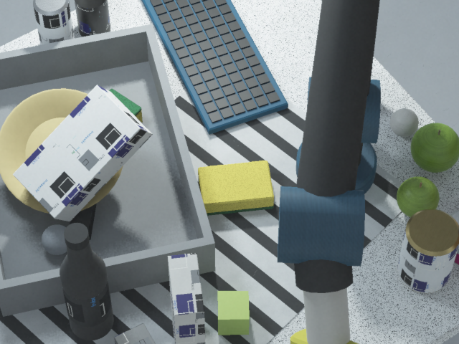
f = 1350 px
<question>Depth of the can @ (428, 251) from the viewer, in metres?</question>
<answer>1.78</answer>
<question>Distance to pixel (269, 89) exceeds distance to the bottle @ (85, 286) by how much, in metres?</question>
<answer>0.34</answer>
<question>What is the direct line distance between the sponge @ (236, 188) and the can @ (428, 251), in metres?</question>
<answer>0.30</answer>
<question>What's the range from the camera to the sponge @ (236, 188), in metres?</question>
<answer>1.93</answer>
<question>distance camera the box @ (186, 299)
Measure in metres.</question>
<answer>1.65</answer>
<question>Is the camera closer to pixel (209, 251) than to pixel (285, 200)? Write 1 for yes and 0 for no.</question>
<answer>0</answer>
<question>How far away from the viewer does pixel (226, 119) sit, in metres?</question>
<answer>2.02</answer>
